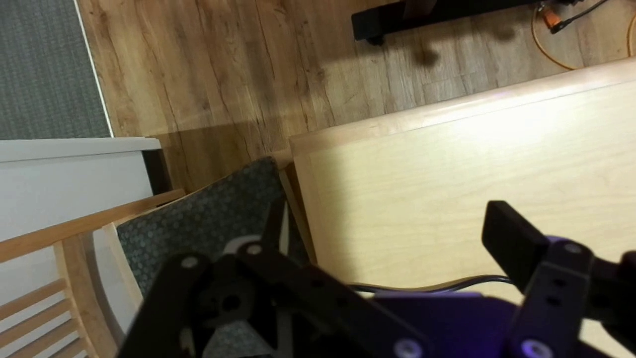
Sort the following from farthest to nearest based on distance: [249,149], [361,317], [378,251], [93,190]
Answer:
[249,149] > [93,190] > [378,251] > [361,317]

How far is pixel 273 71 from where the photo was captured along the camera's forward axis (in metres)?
1.166

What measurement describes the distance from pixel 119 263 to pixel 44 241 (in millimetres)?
164

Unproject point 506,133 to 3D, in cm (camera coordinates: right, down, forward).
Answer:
(21.7, -5.4, 42.4)

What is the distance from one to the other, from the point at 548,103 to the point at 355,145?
0.224 meters

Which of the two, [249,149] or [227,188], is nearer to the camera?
[227,188]

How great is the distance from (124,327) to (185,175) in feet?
1.686

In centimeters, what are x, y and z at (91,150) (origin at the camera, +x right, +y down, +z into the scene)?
(-65.2, -8.3, 104.1)

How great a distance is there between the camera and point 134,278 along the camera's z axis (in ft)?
2.877

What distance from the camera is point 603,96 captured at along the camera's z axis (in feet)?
1.338

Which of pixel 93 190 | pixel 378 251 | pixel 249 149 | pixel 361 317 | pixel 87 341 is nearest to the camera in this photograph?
pixel 361 317

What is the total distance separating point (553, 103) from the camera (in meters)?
0.416

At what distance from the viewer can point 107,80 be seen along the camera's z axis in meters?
1.292

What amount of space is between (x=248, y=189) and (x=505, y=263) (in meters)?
0.711

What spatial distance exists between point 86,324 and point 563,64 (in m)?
1.393

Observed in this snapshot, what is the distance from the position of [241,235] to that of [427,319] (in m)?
0.767

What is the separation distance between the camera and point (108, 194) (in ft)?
3.497

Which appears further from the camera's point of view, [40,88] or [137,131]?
[40,88]

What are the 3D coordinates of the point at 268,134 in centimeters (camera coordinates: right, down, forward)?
(-16.9, -14.6, 119.0)

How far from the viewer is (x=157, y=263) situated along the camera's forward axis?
84.2cm

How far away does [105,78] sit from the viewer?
4.243 feet

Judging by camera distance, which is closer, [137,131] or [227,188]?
[227,188]

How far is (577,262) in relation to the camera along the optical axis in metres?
0.110
